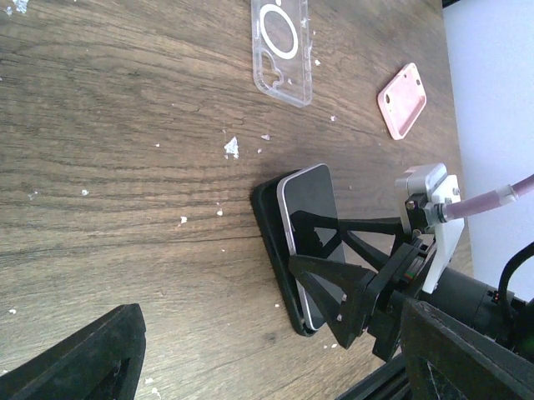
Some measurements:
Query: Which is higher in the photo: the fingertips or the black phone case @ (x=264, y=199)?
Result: The black phone case @ (x=264, y=199) is higher in the photo.
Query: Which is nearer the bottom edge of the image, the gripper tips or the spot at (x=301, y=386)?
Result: The spot at (x=301, y=386) is nearer the bottom of the image than the gripper tips.
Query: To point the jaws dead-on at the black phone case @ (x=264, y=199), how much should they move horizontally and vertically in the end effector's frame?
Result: Shift 0.2 inches left and 1.8 inches down.
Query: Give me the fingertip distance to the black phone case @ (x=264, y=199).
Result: I estimate 7.6 inches.
